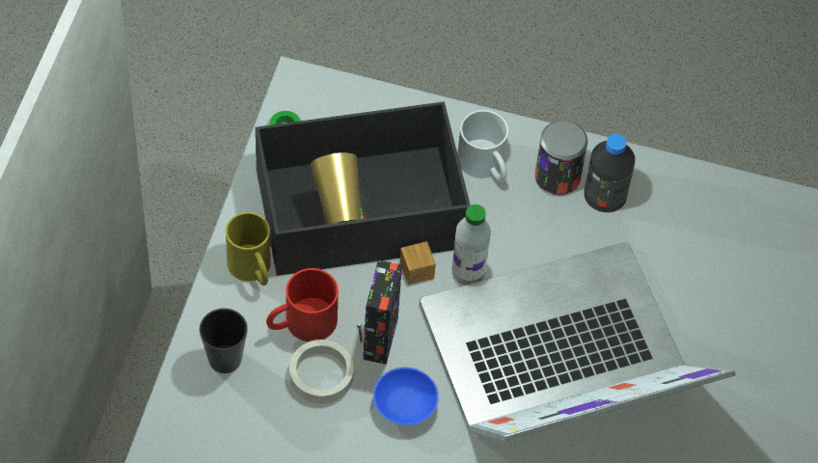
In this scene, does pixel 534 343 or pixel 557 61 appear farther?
pixel 557 61

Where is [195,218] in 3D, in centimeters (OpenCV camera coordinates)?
(-43.9, -2.7, 456.4)

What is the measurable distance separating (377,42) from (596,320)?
1.567 metres

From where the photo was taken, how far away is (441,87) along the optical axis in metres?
4.771

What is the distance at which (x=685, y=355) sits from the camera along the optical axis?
3391mm

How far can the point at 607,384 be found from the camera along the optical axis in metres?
3.344

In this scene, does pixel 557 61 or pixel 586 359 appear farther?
pixel 557 61

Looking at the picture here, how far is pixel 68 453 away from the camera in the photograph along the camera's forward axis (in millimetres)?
4109

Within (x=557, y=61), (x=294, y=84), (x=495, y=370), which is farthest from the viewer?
(x=557, y=61)

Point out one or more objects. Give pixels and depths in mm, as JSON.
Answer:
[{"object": "bottle", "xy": [610, 175], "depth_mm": 3439}, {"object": "box", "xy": [382, 312], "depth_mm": 3231}]

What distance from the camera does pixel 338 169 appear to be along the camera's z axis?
133.18 inches

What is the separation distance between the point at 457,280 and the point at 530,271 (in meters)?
0.113

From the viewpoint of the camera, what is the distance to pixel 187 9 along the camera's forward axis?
4855 millimetres

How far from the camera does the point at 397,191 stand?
3.526 metres

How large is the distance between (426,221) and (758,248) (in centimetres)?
53.8

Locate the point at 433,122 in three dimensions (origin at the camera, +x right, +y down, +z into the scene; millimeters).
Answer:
(39, -173, 3513)

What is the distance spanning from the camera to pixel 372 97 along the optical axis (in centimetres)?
362.6

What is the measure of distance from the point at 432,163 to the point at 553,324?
1.151 feet
